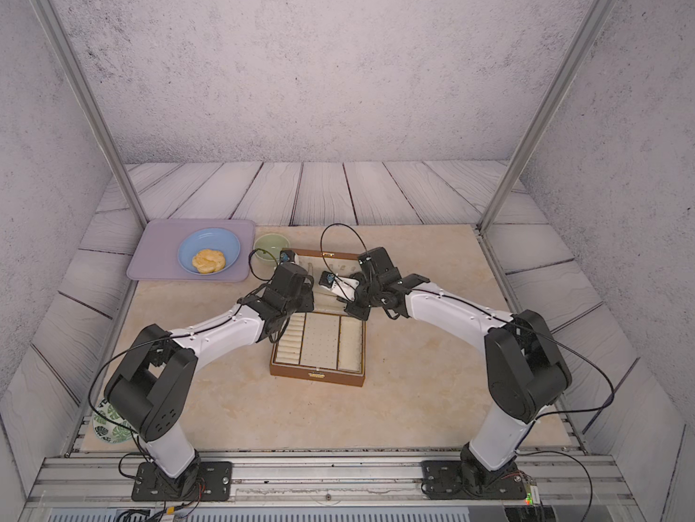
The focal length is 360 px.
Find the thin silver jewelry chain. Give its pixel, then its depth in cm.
(224, 374), 90.3 cm
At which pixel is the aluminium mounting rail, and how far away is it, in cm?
(373, 480), 75.8 cm
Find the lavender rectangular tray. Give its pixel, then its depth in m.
(164, 237), 1.208 m
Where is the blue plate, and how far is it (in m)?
(205, 237), 1.190 m
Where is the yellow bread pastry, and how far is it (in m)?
(207, 261), 1.096 m
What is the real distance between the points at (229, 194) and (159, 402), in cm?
81.6
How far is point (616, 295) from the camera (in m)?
0.759
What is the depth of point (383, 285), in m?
0.725
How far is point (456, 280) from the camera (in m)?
1.093
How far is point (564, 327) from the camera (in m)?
0.912
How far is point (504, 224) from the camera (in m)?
1.171
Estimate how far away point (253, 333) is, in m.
0.623
